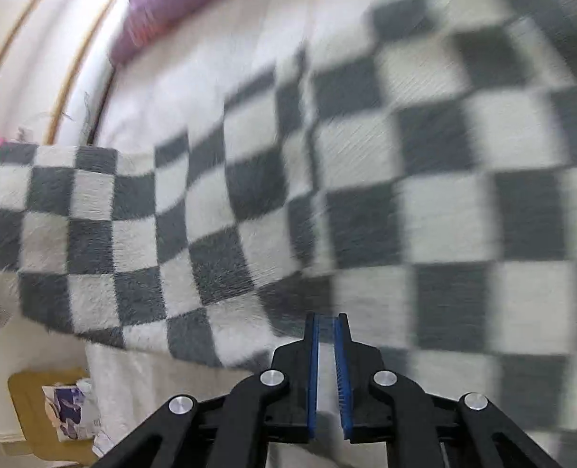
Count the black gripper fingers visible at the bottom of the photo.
Two fingers
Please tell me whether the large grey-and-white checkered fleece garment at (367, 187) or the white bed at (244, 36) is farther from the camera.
white bed
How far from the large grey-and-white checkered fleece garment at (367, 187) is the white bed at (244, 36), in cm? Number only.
24
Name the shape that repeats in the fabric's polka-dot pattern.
Squares
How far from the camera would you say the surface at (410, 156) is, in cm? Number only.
16
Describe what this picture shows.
A black two-fingered gripper is positioned over a soft, checkered fabric item spread on a white surface, with a purple item near the top and a tan container on the floor at the lower left.
